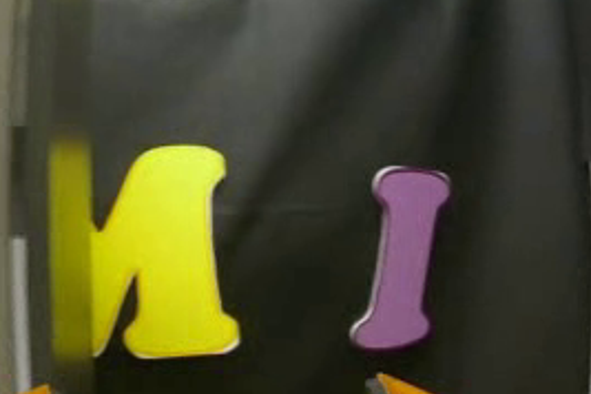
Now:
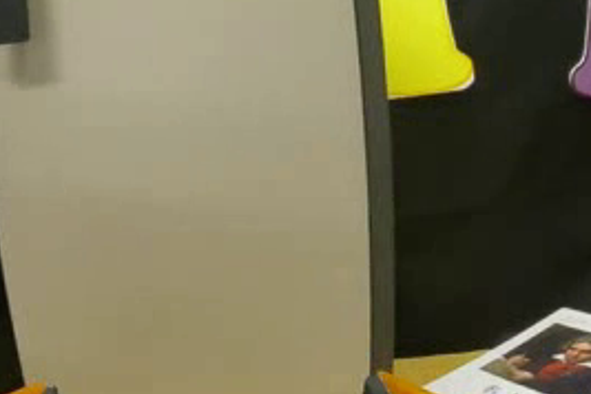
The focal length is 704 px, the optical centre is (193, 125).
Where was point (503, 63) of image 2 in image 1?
[272, 324]
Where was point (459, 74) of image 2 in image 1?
[221, 337]
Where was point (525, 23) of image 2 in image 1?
[302, 282]
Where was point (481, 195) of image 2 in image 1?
out of view
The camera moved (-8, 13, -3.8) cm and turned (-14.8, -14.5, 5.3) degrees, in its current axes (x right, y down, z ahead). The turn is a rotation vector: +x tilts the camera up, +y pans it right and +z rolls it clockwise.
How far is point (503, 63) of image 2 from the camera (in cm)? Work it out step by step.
Same point in image 1: (272, 324)
Lens distortion: too large to triangulate
Depth by eye ≈ 87.0 cm
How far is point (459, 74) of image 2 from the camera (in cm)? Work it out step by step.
Same point in image 1: (221, 337)
Lens distortion: too large to triangulate
Depth by eye ≈ 85.3 cm
